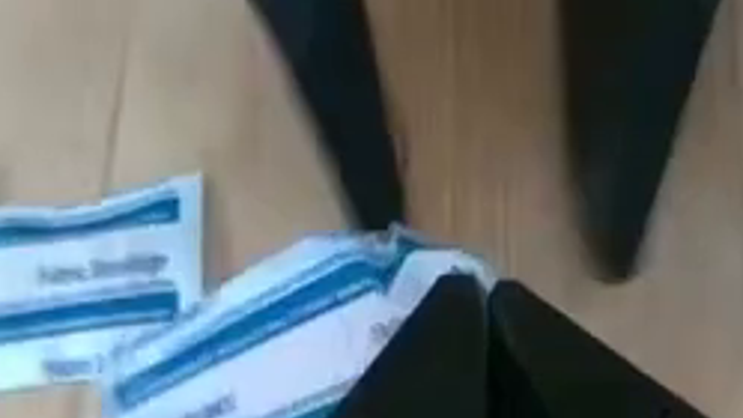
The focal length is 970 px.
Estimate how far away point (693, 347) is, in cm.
15.2
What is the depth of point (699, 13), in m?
0.13
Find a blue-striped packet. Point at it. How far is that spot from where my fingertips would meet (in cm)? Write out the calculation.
Where the fingertips would meet: at (482, 313), depth ~ 10.9 cm
Blue-striped packet: at (79, 276), depth ~ 17.3 cm
Ahead = object depth - fingertip depth = 17.3 - 10.9 = 6.4 cm
Right of the fingertips ~ -6.6 cm
Down from the fingertips ~ 0.4 cm
Straight-line distance = sqrt(ahead**2 + right**2 + down**2) = sqrt(6.4**2 + (-6.6)**2 + 0.4**2) = 9.2 cm
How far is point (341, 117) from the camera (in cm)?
14.2
